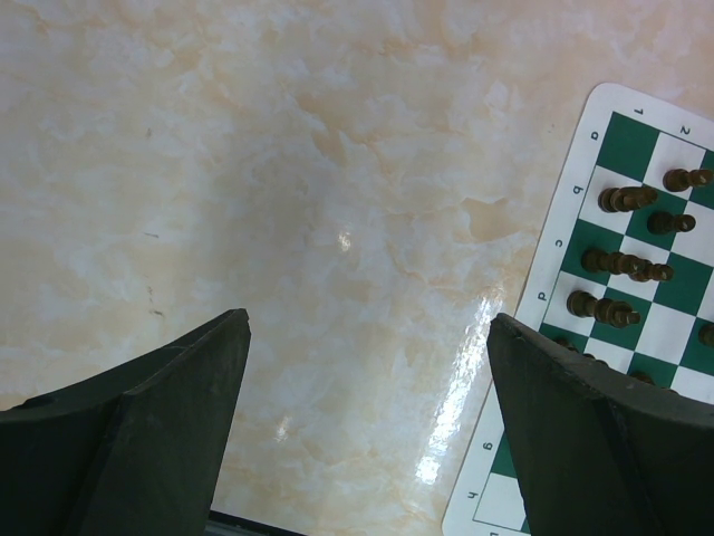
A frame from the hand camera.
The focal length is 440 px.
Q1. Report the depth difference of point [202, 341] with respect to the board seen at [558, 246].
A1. -179 mm

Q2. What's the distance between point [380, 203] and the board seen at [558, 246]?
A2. 124 mm

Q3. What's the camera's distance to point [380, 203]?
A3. 277 mm

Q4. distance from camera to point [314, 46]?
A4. 264 mm

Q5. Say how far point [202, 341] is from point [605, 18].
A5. 318 mm

